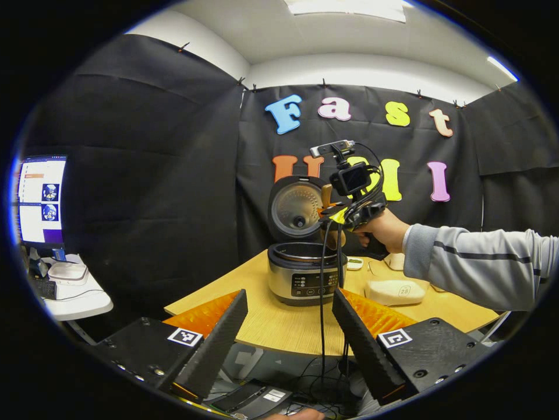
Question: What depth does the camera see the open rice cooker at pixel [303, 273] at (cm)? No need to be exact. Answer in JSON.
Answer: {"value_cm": 41}

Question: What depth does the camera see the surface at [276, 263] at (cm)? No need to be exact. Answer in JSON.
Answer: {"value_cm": 44}

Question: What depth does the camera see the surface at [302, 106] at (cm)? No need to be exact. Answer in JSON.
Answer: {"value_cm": 111}

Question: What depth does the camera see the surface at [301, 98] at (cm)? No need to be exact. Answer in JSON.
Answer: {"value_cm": 111}

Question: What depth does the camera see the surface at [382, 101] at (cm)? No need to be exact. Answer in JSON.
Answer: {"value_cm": 97}

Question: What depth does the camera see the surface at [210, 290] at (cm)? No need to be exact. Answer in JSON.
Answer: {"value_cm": 49}

